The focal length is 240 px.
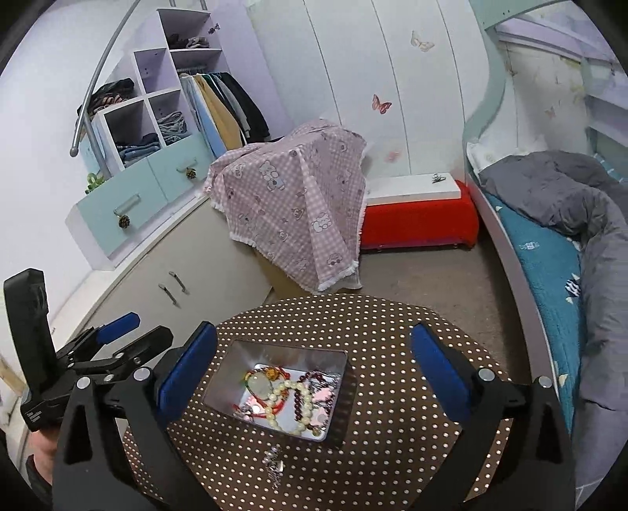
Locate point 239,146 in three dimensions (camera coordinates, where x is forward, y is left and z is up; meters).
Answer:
(1.168, 0.396, 0.591)

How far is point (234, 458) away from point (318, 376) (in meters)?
0.15

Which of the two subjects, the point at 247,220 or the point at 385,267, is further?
the point at 385,267

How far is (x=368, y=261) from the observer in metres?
1.49

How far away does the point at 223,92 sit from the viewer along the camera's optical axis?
1.07 meters

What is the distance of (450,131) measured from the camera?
1.17 metres

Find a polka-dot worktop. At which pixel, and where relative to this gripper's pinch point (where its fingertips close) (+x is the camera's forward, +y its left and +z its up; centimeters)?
(392, 393), offset (9.8, -8.7, -11.4)

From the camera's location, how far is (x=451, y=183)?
120.0cm

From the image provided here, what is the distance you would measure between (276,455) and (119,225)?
2.899 ft

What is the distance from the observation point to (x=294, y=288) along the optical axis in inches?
52.25

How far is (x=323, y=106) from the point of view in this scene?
1.31 m

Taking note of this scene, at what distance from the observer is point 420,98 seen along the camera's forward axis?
3.635ft

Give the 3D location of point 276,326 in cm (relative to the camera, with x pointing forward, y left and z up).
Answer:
(35.9, 5.6, -10.7)

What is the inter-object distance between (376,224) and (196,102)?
1.20m

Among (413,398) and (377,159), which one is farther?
(377,159)

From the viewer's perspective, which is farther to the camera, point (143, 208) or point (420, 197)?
point (420, 197)

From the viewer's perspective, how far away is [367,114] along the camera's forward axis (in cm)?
127.7

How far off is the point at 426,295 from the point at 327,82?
4.459 feet

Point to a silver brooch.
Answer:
[273,465]
